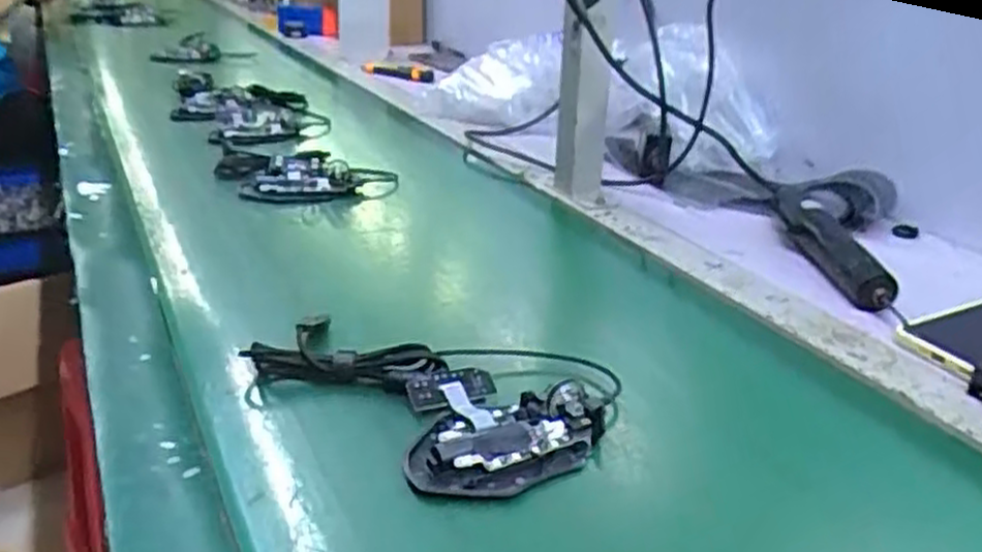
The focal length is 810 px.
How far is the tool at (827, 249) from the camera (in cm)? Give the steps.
Opposite edges: (776, 193), (890, 305)
True size parallel to the image plane ≈ 13.8 cm
Apparent size = √((890 − 776)² + (305 − 193)²) = 160 px
Depth = focal length × true size / apparent size = 810 × 13.8 / 160 = 69.9 cm
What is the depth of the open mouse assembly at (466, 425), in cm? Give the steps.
Opposite edges: (237, 353), (606, 413)
True size parallel to the image plane ≈ 22.5 cm
Apparent size = √((606 − 237)² + (413 − 353)²) = 374 px
Depth = focal length × true size / apparent size = 810 × 22.5 / 374 = 48.7 cm
